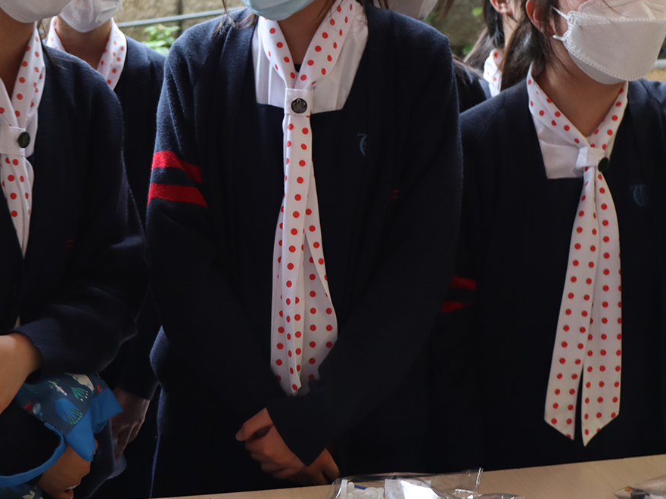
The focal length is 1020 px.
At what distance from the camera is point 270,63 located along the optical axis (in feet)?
5.35

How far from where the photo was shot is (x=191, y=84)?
1.65 metres

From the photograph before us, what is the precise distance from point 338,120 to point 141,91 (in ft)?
2.24

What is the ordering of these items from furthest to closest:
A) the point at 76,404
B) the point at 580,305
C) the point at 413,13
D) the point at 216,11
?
1. the point at 216,11
2. the point at 413,13
3. the point at 580,305
4. the point at 76,404

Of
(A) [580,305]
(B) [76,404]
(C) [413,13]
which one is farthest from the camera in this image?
(C) [413,13]

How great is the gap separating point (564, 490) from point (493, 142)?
1.97 feet

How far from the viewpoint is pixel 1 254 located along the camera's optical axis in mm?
1454

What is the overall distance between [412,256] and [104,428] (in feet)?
1.84

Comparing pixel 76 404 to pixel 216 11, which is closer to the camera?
pixel 76 404

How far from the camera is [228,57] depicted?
166 cm

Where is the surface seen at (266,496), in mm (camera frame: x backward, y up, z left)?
(-1429, -350, 95)

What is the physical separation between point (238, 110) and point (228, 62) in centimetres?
9

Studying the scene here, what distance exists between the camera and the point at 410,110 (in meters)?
1.65

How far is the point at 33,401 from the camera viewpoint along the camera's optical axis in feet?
4.57

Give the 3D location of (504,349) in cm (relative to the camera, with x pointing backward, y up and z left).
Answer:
(-173, -17, -28)

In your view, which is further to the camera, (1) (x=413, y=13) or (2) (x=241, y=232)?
(1) (x=413, y=13)

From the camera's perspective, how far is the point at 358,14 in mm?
1669

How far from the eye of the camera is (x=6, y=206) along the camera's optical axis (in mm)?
1455

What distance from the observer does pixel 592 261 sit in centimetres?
167

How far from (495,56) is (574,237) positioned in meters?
0.89

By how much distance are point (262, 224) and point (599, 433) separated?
26.2 inches

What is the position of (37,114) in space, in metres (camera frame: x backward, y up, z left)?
(-1.51, 0.20, 0.44)

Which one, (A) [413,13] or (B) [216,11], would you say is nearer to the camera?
(A) [413,13]
